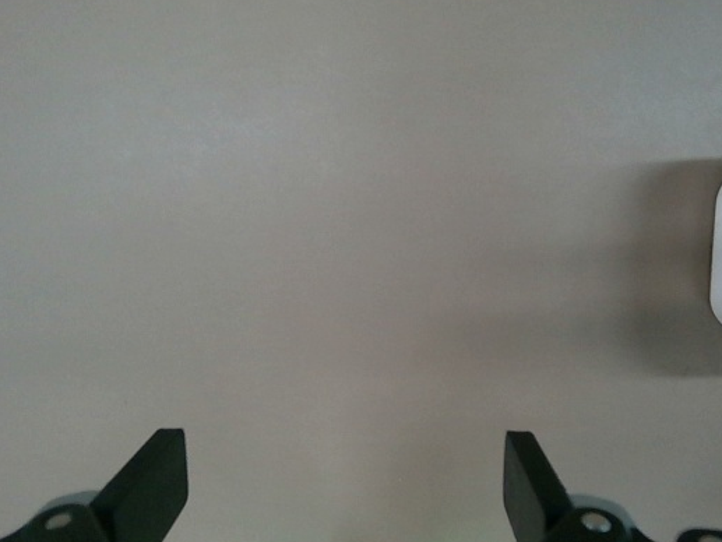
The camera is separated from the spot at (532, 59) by 59.0 cm.
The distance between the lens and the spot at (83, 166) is 63.8 cm.
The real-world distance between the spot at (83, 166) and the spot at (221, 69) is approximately 20.0 cm.
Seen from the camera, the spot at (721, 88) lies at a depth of 58.3 cm.
